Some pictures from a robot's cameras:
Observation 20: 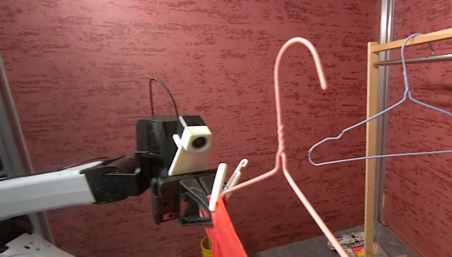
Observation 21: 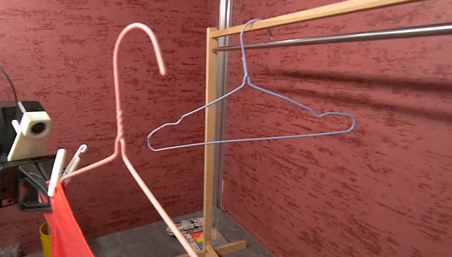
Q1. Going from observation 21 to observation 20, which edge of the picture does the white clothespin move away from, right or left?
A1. left

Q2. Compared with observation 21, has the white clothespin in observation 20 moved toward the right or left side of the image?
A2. right

